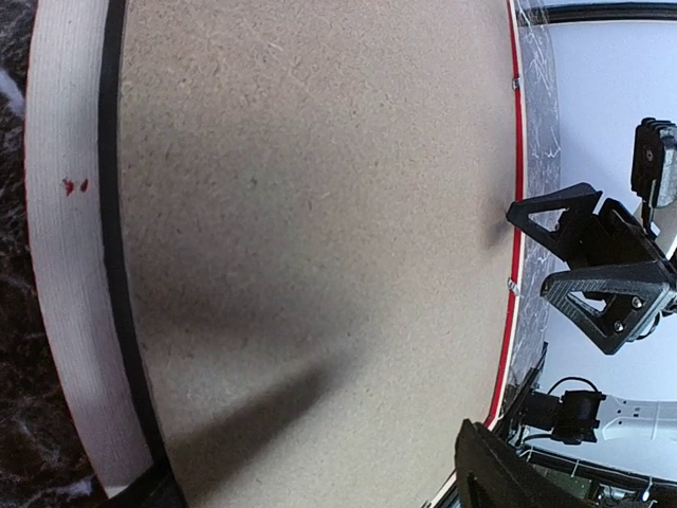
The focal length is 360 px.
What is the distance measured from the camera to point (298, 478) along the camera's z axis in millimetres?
132

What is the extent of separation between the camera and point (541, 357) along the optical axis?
635 mm

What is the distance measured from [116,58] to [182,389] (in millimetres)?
91

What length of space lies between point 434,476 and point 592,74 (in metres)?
0.787

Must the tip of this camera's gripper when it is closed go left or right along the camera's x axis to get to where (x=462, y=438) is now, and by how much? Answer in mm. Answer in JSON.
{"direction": "right", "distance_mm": 35}

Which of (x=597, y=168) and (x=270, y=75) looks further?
(x=597, y=168)

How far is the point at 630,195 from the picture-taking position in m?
0.543

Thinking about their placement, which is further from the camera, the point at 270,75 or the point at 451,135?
the point at 451,135

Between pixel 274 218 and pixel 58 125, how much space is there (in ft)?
0.226

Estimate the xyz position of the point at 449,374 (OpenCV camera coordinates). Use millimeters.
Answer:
(82, 81, 231)

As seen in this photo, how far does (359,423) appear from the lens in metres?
0.158

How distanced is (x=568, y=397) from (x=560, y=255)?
0.383m

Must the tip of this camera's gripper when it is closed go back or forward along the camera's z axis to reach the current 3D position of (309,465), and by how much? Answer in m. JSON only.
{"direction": "forward", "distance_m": 0.043}

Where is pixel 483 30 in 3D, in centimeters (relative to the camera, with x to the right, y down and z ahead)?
(12.5, -18.2, 23.6)

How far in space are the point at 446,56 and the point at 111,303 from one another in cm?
21.2

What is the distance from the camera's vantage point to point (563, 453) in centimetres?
64.5

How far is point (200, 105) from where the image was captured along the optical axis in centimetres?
8.9

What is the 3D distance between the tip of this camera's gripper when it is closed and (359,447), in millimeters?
81

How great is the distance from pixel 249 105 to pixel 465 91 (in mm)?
170

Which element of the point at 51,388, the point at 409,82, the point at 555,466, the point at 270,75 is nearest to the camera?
the point at 51,388

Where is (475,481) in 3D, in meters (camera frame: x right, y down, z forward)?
(0.038, 0.059, 0.077)

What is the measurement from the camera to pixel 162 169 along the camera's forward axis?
84 mm

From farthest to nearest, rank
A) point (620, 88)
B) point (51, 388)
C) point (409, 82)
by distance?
point (620, 88)
point (409, 82)
point (51, 388)

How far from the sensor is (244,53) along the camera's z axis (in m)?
0.096

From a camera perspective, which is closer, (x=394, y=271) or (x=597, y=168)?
(x=394, y=271)

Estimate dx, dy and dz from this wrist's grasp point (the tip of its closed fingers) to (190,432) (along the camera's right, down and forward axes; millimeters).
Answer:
(-44, -1, 2)

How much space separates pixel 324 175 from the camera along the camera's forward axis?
126mm
